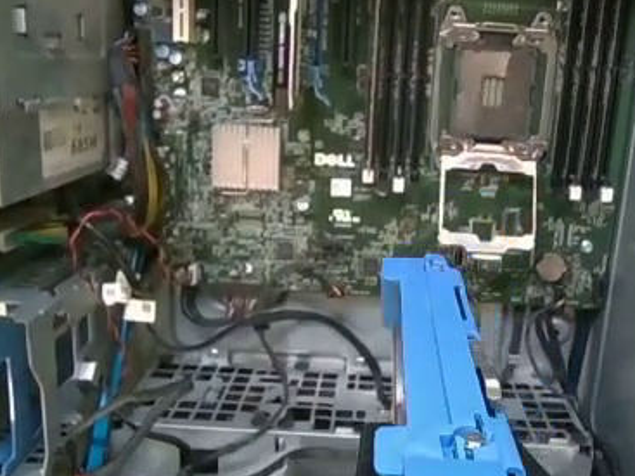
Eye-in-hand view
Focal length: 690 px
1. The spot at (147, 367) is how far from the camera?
496 mm.
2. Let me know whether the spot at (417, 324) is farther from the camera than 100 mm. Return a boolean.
True
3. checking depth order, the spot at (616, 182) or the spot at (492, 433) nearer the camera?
The spot at (492, 433).
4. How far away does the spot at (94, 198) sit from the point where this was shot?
456 mm.
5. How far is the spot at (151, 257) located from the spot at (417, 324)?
321 mm.
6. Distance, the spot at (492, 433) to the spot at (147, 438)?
351 mm.
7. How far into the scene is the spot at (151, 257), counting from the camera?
467 mm.
